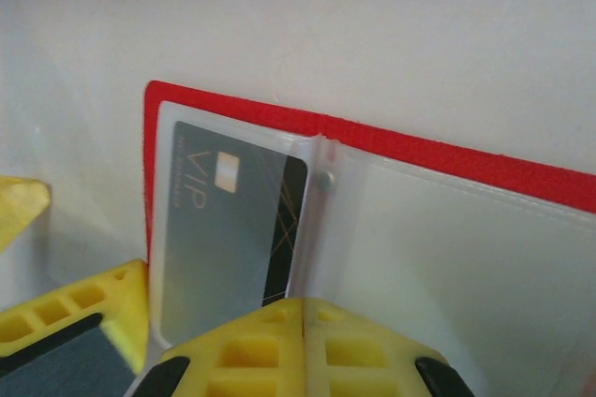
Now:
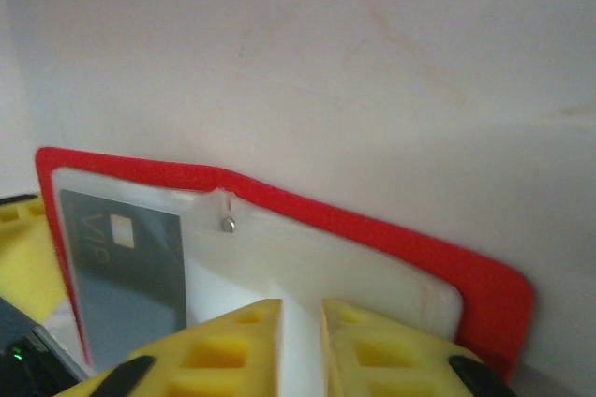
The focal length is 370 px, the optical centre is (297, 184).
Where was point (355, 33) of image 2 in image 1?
out of view
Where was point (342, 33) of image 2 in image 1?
out of view
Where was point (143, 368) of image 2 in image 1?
on the gripper
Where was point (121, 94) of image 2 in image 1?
[175, 33]
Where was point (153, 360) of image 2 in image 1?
on the gripper
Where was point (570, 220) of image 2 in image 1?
out of view
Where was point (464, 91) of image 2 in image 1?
out of view
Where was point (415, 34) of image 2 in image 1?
out of view
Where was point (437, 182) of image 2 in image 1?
out of view
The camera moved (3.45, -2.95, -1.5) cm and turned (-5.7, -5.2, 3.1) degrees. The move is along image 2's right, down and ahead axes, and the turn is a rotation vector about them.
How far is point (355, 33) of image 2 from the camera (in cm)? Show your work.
In image 1: out of view, so can't triangulate
Depth by eye: about 7.9 cm
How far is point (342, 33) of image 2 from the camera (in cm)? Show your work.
In image 1: out of view, so can't triangulate
Depth by eye: about 8.1 cm
